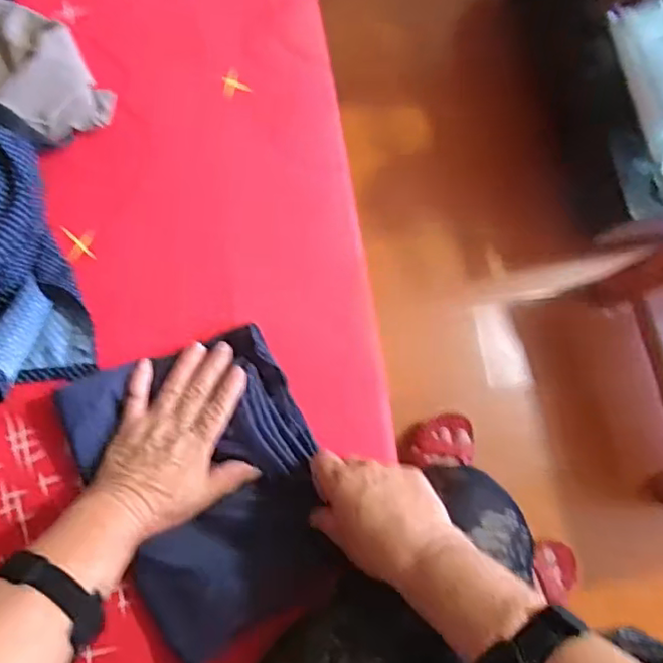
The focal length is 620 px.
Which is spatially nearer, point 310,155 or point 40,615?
point 40,615

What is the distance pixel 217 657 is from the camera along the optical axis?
1.584 ft

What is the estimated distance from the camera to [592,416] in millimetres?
1156

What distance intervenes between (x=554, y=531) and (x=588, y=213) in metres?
0.544

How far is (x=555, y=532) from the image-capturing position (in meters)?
1.091

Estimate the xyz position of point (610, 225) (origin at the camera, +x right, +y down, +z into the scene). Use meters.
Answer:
(0.447, -0.175, 1.087)

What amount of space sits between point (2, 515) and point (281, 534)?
23.7 centimetres

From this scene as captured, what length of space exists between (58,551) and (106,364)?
0.166 meters

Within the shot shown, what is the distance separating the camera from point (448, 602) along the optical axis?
1.308 feet

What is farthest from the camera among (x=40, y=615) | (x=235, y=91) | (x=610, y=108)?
(x=610, y=108)

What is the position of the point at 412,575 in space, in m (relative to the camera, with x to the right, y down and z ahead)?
(0.049, 0.159, 0.415)

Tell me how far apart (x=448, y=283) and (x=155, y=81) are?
66.0 cm

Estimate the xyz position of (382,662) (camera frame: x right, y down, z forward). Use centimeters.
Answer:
(3.2, 22.7, 43.6)

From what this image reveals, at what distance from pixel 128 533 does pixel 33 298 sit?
0.723 ft

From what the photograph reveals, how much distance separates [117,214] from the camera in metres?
0.557

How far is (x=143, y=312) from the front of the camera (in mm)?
542

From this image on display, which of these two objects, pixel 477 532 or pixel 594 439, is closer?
pixel 477 532

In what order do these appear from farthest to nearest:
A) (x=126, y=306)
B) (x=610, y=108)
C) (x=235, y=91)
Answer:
(x=610, y=108) > (x=235, y=91) > (x=126, y=306)

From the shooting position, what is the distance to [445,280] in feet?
3.644

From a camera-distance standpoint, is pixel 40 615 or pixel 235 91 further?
pixel 235 91

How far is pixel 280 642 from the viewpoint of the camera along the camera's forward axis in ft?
1.609

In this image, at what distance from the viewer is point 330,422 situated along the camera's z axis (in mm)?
534

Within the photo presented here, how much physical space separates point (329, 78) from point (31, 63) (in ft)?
0.936
